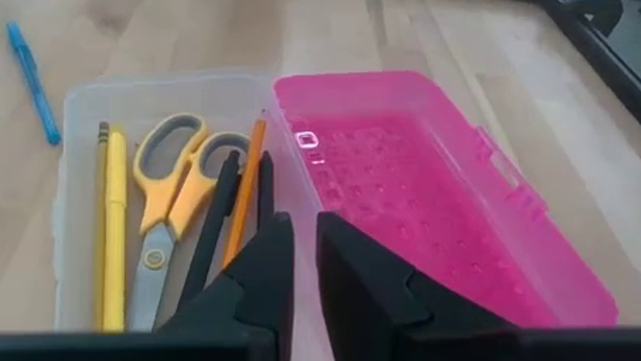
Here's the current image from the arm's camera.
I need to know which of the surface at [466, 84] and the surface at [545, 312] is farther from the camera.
The surface at [466, 84]

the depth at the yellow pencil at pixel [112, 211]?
24.2 cm

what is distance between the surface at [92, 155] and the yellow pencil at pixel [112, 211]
5.1 cm

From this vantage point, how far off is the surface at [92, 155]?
27.0 cm

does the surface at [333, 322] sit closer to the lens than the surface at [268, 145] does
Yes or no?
Yes

